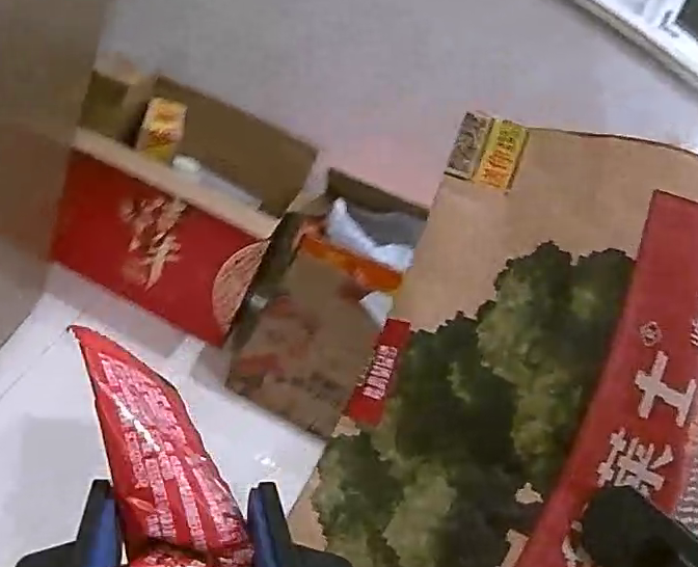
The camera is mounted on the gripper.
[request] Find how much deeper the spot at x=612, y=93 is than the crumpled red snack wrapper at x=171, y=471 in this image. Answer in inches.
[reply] 39.4 inches
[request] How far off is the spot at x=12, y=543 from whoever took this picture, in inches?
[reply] 29.9 inches
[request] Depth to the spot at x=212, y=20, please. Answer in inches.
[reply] 46.3 inches
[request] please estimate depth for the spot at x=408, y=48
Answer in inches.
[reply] 45.1 inches
